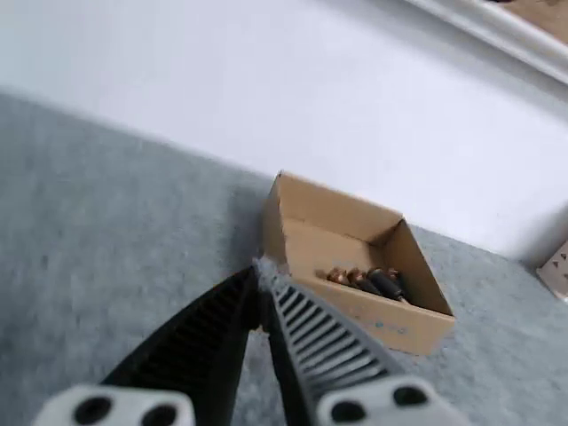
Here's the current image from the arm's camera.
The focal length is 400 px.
Which one is deeper in the image, the spot at pixel 289,77 or the spot at pixel 372,161?
The spot at pixel 372,161.
Which has the larger depth value, the spot at pixel 12,240 or the spot at pixel 415,324?
The spot at pixel 415,324.
Determine whether the spot at pixel 355,367 or the spot at pixel 281,114 is closer to the camera.
The spot at pixel 355,367.
